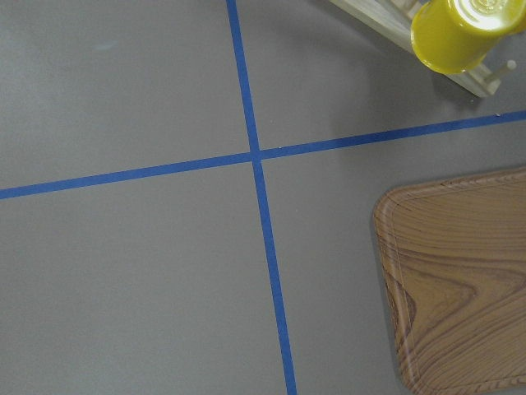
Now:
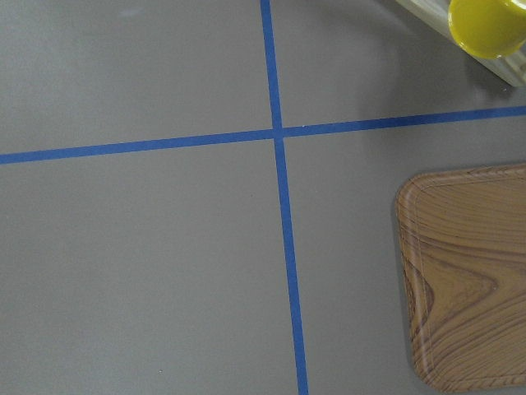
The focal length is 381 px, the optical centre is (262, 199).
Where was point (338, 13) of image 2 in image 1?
[307, 37]
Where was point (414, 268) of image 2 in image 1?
[395, 281]
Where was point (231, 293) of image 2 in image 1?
[218, 315]
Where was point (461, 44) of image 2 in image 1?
[424, 62]
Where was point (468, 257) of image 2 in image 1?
[447, 266]
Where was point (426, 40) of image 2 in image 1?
[393, 58]
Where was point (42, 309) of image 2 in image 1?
[32, 342]
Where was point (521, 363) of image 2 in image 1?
[504, 367]
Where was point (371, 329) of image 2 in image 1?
[358, 342]
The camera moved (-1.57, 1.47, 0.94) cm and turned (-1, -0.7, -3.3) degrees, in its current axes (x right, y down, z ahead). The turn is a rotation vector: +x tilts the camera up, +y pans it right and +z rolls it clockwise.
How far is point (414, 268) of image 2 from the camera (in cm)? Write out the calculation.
In image 1: (395, 281)
Lens distortion: small
Corrected for the turn = (395, 281) rotated by (1, 0.7, 3.3) degrees = (395, 282)
Parallax in x = 395 - 414 = -19 px
Pixels from centre = 395 - 262 = 133 px
Depth = (focal length × move right - pixels from centre × move ahead) / parallax = (381 × (-1.57) - 133 × 0.94) / (-19) = (-598.17 - 125.02) / (-19) = -723.19 / (-19) = 38.1 cm
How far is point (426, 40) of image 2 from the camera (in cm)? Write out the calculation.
In image 1: (393, 58)
Lens distortion: small
Corrected for the turn = (393, 58) rotated by (1, 0.7, 3.3) degrees = (407, 58)
Parallax in x = 407 - 426 = -19 px
Pixels from centre = 407 - 262 = 145 px
Depth = (focal length × move right - pixels from centre × move ahead) / parallax = (381 × (-1.57) - 145 × 0.94) / (-19) = (-598.17 - 136.3) / (-19) = -734.47 / (-19) = 38.7 cm
